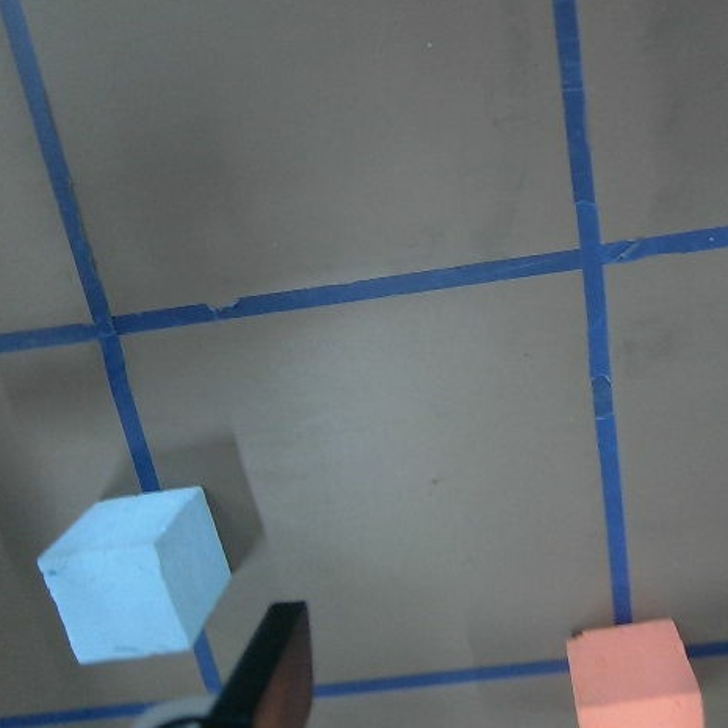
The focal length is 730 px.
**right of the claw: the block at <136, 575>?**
no

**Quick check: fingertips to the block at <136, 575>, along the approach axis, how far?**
roughly 6.7 in

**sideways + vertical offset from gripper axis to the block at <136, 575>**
left by 6.6 in, down by 2.6 in

